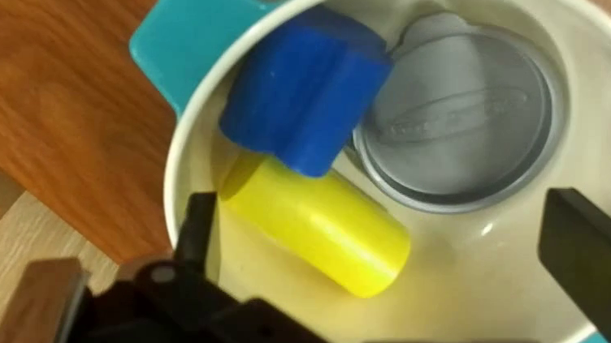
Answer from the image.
The range from the camera to the blue block located at [308, 87] is 16.1 cm.
The yellow cylinder located at [320, 225] is farther from the camera than the point at [185, 228] by 5.5 cm.
The range from the camera to the point at [208, 208] is 14.3 cm.
The vector from the blue block located at [308, 87] to the yellow cylinder located at [320, 225] has a length of 4.9 cm.
Seen from the camera, the point at [471, 267] lies at a depth of 20.4 cm.
From the viewpoint of this photo, the point at [145, 210] is 22.8 cm away.
Taking depth into account, the point at [145, 210] and the point at [28, 44] are 7.4 cm apart.
